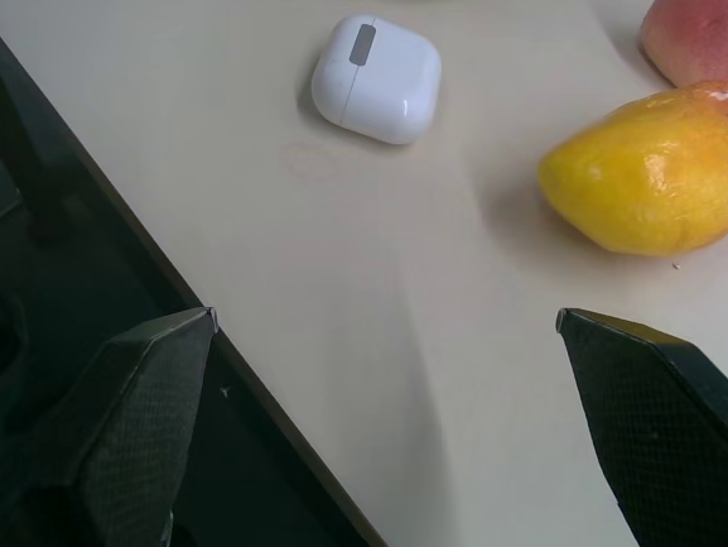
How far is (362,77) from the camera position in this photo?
186 mm

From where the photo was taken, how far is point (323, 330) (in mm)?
157

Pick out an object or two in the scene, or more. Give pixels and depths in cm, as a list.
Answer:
- mango [651, 167]: 16.2 cm

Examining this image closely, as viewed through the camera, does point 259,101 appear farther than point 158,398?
Yes

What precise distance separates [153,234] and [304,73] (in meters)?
0.10

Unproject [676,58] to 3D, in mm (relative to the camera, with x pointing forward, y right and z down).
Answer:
(247, 154, -106)

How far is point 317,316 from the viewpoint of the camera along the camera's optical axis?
0.16 meters

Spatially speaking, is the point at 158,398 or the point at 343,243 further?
the point at 343,243

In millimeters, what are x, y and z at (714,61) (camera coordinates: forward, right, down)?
(242, 169, -102)

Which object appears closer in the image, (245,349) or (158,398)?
(158,398)

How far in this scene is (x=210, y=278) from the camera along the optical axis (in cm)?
15.9

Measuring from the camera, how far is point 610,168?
16.4 centimetres

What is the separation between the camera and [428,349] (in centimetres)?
16.0

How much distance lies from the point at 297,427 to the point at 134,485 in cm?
8.1

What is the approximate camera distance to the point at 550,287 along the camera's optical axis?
0.18 metres

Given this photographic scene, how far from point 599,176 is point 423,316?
7.4 cm

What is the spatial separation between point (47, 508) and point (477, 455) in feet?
0.39

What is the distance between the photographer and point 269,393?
146mm
